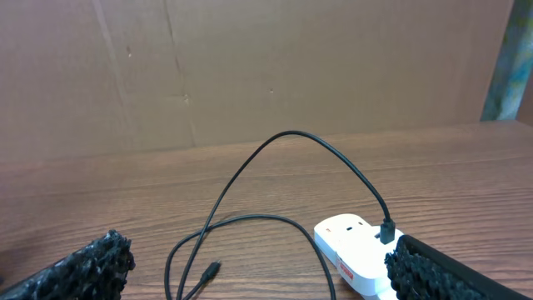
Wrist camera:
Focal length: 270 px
L/R of the white adapter at pixel (341, 247) w.r.t. gripper ... right
fingers to the white adapter at pixel (341, 247) forward along the gripper's pointing direction (centimetres) ... 13
